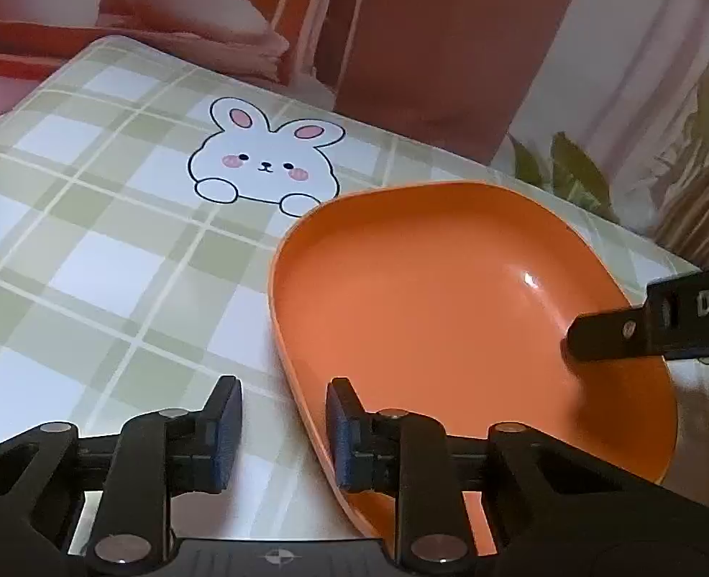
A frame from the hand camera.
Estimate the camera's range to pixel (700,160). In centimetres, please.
30.0 centimetres from the camera.
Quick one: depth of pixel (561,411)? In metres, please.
That's 0.191 metres.
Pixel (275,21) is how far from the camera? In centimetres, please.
29.1 centimetres from the camera.
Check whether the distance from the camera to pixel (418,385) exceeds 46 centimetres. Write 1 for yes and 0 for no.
0
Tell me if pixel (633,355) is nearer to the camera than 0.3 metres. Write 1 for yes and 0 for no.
1
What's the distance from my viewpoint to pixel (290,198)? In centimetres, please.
I'd say 23.9 centimetres.
